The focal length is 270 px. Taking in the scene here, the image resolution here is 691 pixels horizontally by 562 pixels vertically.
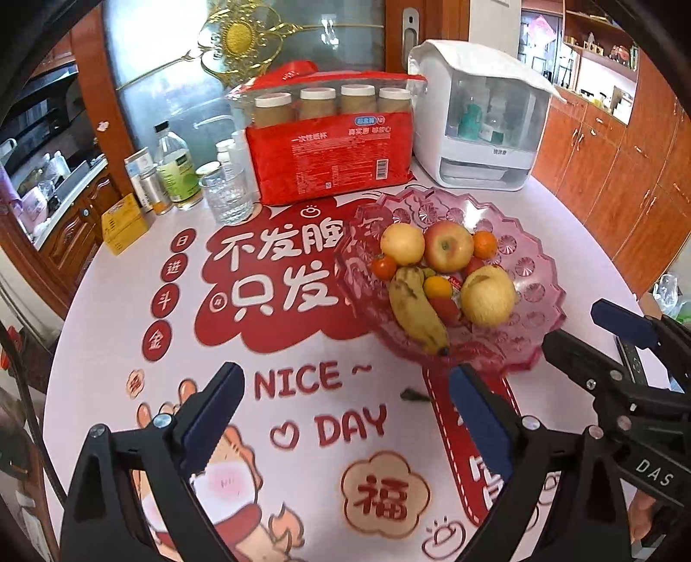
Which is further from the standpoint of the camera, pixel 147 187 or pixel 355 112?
pixel 147 187

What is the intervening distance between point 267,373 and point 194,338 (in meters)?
0.113

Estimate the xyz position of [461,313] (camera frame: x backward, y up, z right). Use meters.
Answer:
(-0.303, -0.025, 0.145)

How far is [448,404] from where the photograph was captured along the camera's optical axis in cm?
24.0

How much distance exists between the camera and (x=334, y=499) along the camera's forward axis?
18.9cm

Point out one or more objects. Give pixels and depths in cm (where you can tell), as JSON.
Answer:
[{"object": "pink glass fruit bowl", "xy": [536, 276]}, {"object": "banana", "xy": [415, 309], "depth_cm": 23.3}, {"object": "glass tumbler", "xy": [227, 194]}, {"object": "red apple", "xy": [448, 245], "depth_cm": 29.7}, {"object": "small dark scrap", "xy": [413, 394], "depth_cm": 24.9}, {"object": "white dispenser box", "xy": [480, 116], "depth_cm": 35.4}]

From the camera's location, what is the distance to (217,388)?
0.087 meters

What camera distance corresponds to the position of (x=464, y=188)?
0.476 metres

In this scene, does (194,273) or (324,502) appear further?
(194,273)

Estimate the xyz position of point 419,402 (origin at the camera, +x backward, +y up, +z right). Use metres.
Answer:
(-0.244, -0.110, 0.076)

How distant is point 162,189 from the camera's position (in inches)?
17.41

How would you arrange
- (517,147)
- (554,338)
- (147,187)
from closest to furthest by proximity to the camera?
(554,338) < (517,147) < (147,187)

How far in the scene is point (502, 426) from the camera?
0.066 meters

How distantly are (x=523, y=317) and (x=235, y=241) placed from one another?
424mm

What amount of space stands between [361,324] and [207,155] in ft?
1.674

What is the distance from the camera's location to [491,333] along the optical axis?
26.8 cm

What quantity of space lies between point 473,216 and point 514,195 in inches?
10.25

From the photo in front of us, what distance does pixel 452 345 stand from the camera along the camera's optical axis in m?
0.278
